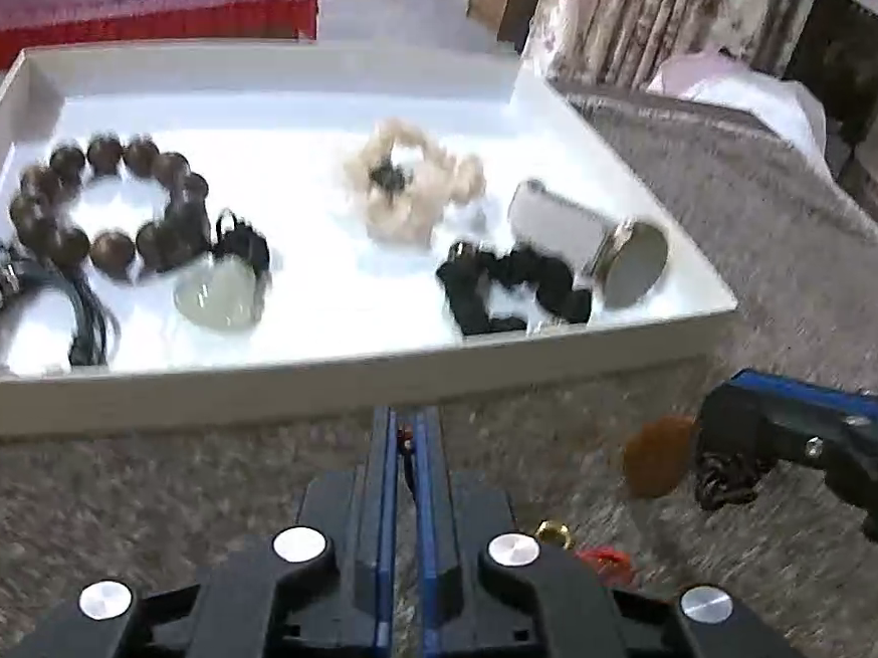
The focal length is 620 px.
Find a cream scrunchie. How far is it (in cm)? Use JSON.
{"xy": [396, 217], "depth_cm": 28.2}
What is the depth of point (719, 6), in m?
1.614
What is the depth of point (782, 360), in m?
0.281
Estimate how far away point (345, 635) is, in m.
0.067
